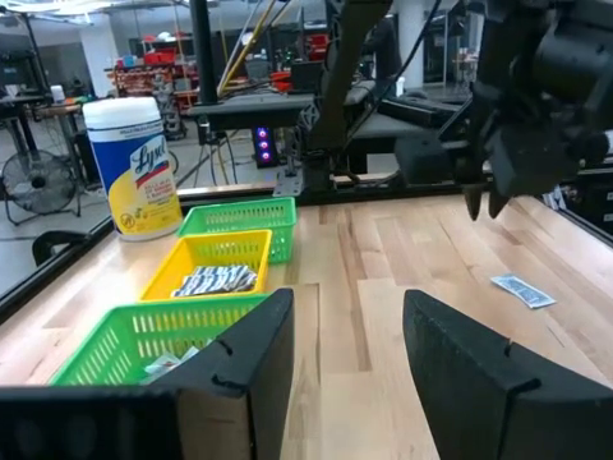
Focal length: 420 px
What's the distance from my viewpoint to the fan seen at (37, 176)? 3.40m
What's the distance from my viewpoint to the yellow bin seen at (216, 249)? 0.57m
Would the fan seen at (37, 176) go between two walls 1m apart? yes
